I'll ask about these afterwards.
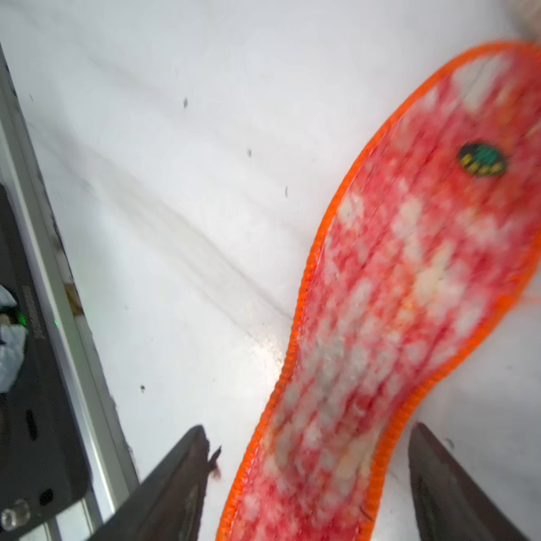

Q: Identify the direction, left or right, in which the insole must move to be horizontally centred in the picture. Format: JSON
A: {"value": "left"}
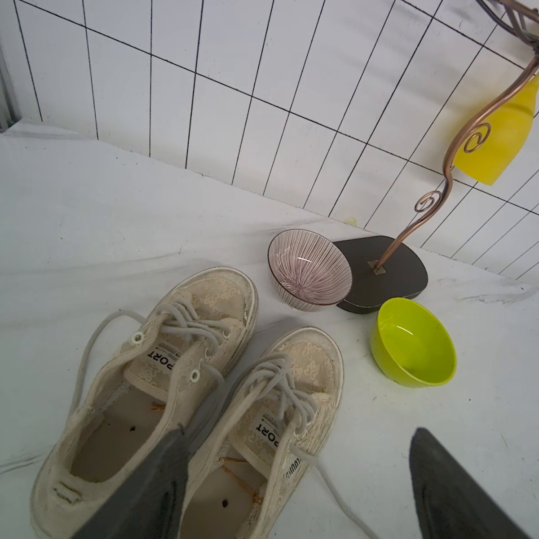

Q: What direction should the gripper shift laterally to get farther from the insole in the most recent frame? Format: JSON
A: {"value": "right"}
